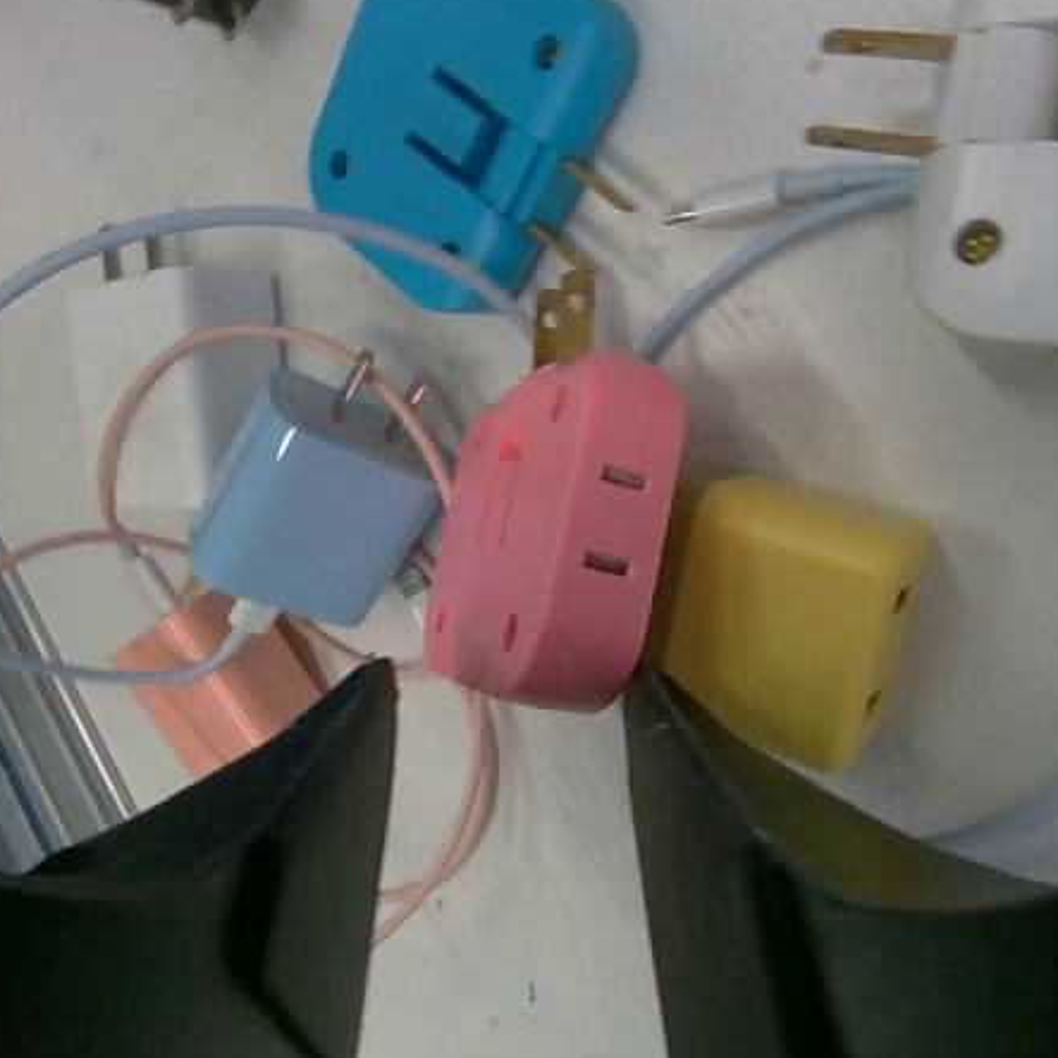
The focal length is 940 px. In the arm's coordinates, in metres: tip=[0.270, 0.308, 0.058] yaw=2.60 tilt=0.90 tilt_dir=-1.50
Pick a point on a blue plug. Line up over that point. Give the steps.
Blue plug: at (321, 502)
Where the gripper would land: (509, 684)
Gap right in the image: about -0.055 m
Gap up in the image: about 0.024 m
Image right, in the arm's axes = (cos(yaw), sin(yaw)) = (cos(2.60), sin(2.60)) = (-0.857, 0.516)
Image up, in the arm's axes = (-sin(yaw), cos(yaw)) = (-0.516, -0.857)
Move = gap right * image right + gap up * image up = -0.055 * (-0.857, 0.516) + 0.024 * (-0.516, -0.857) = (0.035, -0.049) m
Target = tip + move = (0.270, 0.308) + (0.035, -0.049) = (0.305, 0.259) m
Distance to move = sqrt(0.035^2 + (-0.049)^2) = 0.060 m
Lined up already (within 0.02 m)? 0.060 >= 0.02, so no
